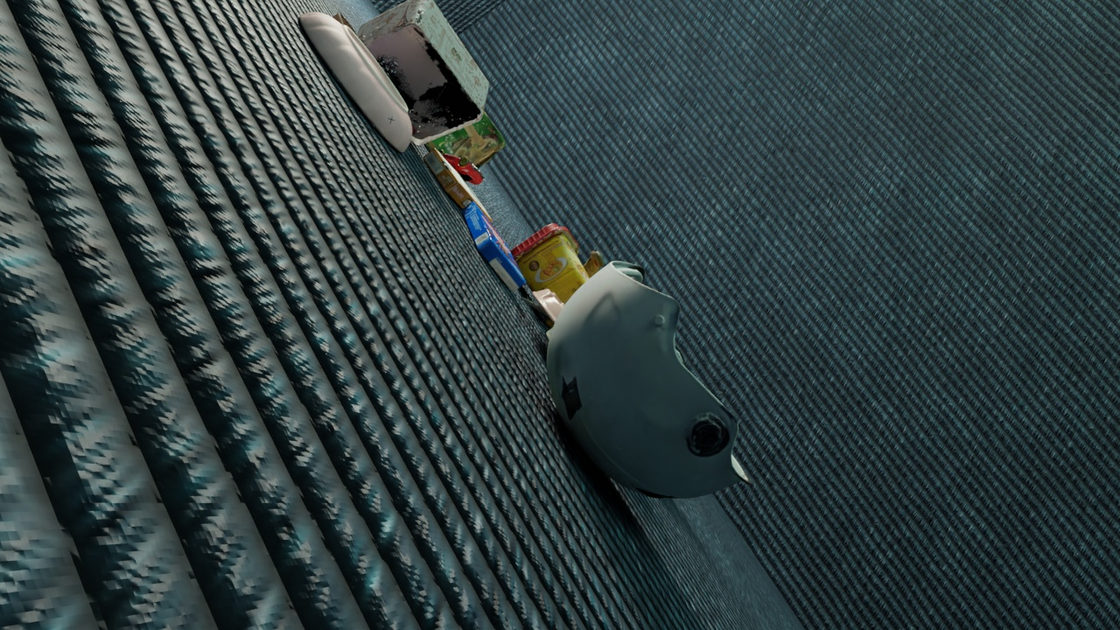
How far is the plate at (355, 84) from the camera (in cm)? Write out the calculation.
Endpoints: (310, 12), (408, 147)
Physical span ≈ 20.1 cm
Span in pixels = √((408 − 310)² + (147 − 12)²) = 167 px
Focal length ≈ 800 px
Depth = focal length × physical span ÷ span in pixels = 800 × 20.1 ÷ 167 = 96.3 cm
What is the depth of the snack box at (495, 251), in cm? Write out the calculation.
Endpoints: (469, 202), (527, 290)
Physical span ≈ 15.2 cm
Span in pixels = √((527 − 469)² + (290 − 202)²) = 105 px
Depth = focal length × physical span ÷ span in pixels = 800 × 15.2 ÷ 105 = 115.8 cm
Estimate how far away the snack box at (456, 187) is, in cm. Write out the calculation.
Endpoints: (431, 150), (487, 217)
Physical span ≈ 13.7 cm
Span in pixels = √((487 − 431)² + (217 − 150)²) = 87 px
Depth = focal length × physical span ÷ span in pixels = 800 × 13.7 ÷ 87 = 126.0 cm
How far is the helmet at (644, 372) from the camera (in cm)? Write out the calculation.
Endpoints: (599, 269), (710, 493)
Physical span ≈ 25.1 cm
Span in pixels = √((710 − 599)² + (493 − 269)²) = 250 px
Depth = focal length × physical span ÷ span in pixels = 800 × 25.1 ÷ 250 = 80.3 cm
